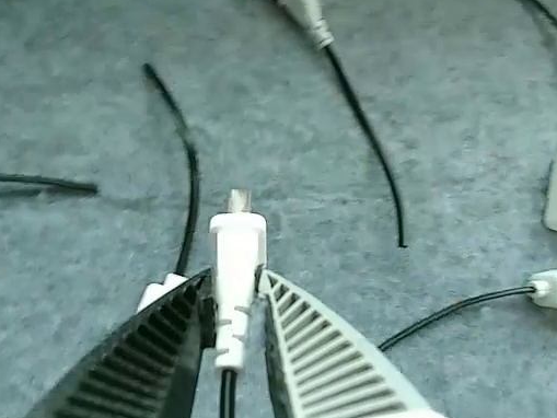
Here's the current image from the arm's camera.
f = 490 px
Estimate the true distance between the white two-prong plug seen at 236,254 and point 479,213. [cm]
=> About 22.8 cm apart.
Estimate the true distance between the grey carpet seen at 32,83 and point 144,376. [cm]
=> About 22.6 cm apart.
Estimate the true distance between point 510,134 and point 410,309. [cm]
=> About 13.4 cm apart.
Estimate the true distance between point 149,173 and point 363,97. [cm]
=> About 13.9 cm apart.
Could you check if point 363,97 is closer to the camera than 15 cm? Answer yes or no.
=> No.
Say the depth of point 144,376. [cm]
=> 9.0 cm from the camera.
